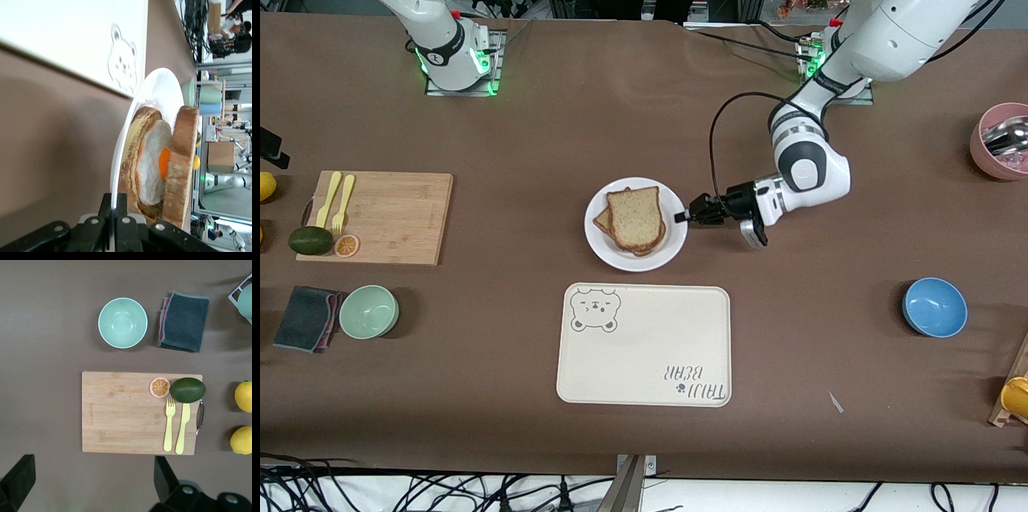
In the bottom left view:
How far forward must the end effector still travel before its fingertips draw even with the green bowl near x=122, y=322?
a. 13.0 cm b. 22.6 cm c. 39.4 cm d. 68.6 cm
c. 39.4 cm
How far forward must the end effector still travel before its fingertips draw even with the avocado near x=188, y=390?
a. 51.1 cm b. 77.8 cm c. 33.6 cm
c. 33.6 cm
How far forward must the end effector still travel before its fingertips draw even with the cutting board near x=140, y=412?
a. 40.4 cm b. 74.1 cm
a. 40.4 cm
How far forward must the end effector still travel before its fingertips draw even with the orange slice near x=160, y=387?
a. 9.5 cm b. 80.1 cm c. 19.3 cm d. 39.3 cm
d. 39.3 cm
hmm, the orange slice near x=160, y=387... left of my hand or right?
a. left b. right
b. right
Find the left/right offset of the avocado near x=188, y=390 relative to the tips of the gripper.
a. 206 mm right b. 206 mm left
a. 206 mm right
